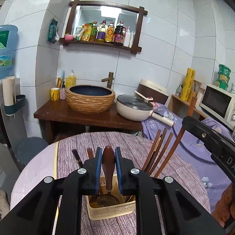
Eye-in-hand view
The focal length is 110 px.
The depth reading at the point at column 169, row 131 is 73.6 cm.
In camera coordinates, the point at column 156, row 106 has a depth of 87.5 cm.
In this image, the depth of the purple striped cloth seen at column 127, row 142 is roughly 56.0 cm.
